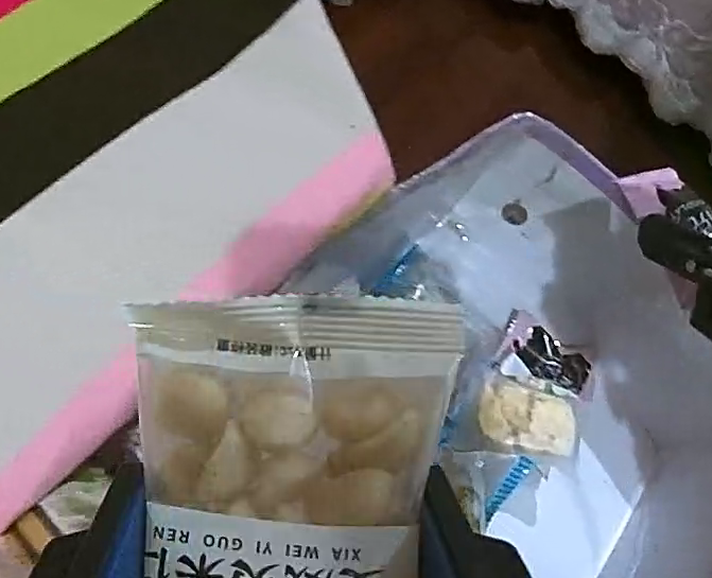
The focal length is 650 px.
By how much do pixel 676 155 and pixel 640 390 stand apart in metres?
1.450

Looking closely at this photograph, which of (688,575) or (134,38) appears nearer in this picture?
(134,38)

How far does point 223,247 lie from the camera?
0.212m

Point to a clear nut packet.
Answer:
(290, 514)

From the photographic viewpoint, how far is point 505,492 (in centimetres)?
32.8

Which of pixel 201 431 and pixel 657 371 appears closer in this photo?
pixel 201 431

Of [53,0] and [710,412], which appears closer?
[53,0]

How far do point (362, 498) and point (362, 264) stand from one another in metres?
0.239

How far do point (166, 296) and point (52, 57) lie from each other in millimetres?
114

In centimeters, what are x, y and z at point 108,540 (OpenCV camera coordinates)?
(-3.5, 3.7, 8.6)

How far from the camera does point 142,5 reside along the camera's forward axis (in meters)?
0.249

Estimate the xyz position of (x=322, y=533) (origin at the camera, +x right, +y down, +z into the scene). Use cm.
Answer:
(-0.5, 4.0, 10.2)

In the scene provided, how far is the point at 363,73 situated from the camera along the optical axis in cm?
128.1

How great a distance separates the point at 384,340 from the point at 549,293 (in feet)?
1.146

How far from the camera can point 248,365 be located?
0.349 feet

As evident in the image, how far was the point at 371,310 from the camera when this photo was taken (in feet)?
0.359

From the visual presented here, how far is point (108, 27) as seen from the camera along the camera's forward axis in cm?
24.0

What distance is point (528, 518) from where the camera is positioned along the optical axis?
14.28 inches
